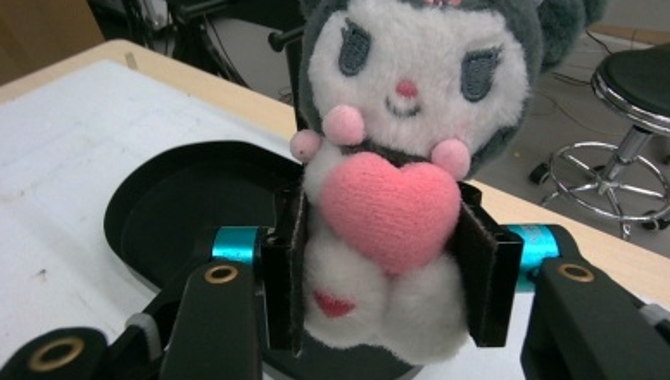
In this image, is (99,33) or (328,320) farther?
(99,33)

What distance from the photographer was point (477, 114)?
3.19 inches

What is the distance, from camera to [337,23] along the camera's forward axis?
0.267ft

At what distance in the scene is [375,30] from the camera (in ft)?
0.26

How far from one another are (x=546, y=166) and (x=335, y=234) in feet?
4.55

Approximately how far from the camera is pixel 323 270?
8.3cm

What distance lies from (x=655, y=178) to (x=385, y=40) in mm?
1548

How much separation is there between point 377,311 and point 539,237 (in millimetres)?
38

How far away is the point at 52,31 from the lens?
1.57 m

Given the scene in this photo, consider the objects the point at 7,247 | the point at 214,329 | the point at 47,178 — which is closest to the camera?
the point at 214,329

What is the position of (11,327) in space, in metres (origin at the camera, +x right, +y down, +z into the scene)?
(-0.238, 0.101, 0.273)

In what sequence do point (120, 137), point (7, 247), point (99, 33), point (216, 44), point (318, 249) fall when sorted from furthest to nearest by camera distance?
point (99, 33) > point (216, 44) > point (120, 137) > point (7, 247) > point (318, 249)

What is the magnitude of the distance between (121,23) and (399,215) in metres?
2.34

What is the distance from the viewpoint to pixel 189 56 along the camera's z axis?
1377 mm

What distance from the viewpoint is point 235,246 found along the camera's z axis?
0.08m

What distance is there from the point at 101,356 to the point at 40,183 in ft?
1.38

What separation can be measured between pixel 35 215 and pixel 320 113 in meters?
0.38

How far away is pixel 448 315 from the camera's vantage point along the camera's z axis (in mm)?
81

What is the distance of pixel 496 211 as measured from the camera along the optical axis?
1.207 feet

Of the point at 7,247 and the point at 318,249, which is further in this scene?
the point at 7,247

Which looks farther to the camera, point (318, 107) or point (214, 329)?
point (318, 107)

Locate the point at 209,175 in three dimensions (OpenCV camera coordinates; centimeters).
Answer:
(-12.6, -1.5, 37.7)

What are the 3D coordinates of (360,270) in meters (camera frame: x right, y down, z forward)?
(0.005, 0.017, 0.081)
